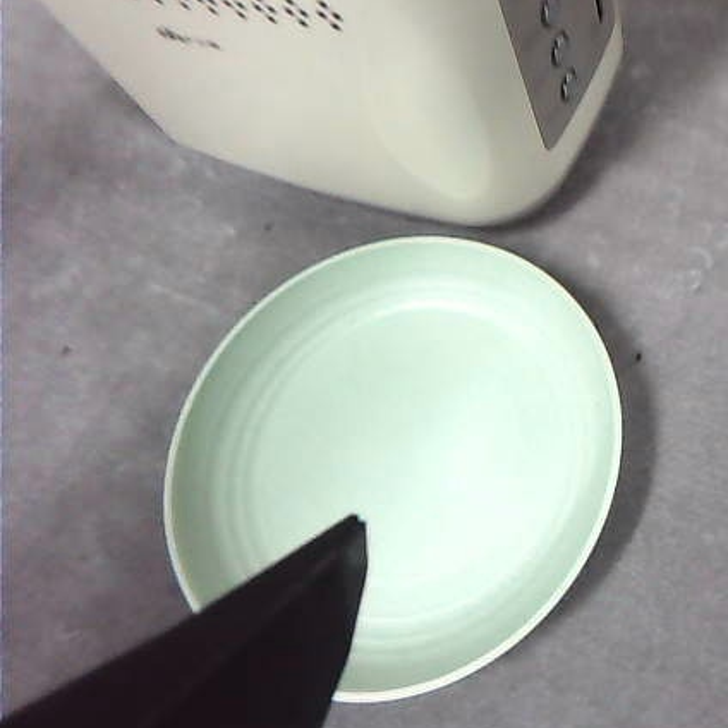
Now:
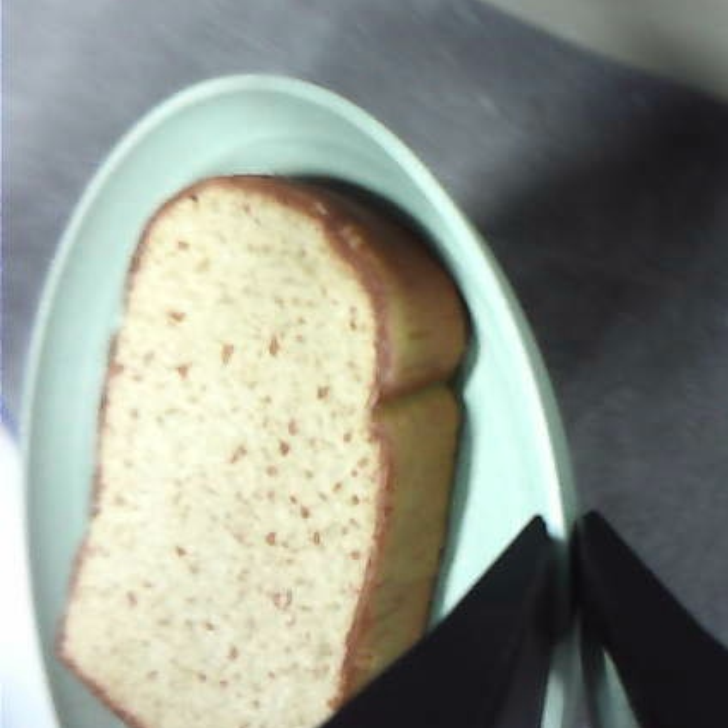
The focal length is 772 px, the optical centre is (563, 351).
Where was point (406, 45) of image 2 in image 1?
[161, 197]
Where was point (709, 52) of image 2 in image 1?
[373, 176]
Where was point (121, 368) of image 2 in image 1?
out of view
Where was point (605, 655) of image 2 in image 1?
on the gripper
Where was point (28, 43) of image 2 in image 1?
out of view
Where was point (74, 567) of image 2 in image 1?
out of view
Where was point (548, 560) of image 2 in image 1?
on the gripper
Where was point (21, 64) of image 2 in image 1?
out of view
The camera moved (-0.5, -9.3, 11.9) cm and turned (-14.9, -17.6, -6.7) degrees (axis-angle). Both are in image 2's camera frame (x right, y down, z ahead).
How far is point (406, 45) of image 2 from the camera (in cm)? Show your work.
In image 1: (161, 197)
Lens distortion: small
Without the rotation = (161, 197) rotated by (14.9, 17.6, 6.7) degrees = (437, -34)
Parallax in y = -34 − 45 = -79 px
Pixels from centre = -34 − 351 = -385 px
Depth = (focal length × move down − pixels from centre × move ahead) ÷ parallax = (772 × (-9.3) − (-385) × 11.9) ÷ (-79) = (-7179.6 − (-4581.5)) ÷ (-79) = -2598.1 ÷ (-79) = 32.9 cm
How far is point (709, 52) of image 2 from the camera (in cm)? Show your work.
In image 1: (373, 176)
Lens distortion: small
Without the rotation = (373, 176) rotated by (14.9, 17.6, 6.7) degrees = (644, -56)
Parallax in y = -56 − 52 = -108 px
Pixels from centre = -56 − 351 = -407 px
Depth = (focal length × move down − pixels from centre × move ahead) ÷ parallax = (772 × (-9.3) − (-407) × 11.9) ÷ (-108) = (-7179.6 − (-4843.3)) ÷ (-108) = -2336.3 ÷ (-108) = 21.6 cm
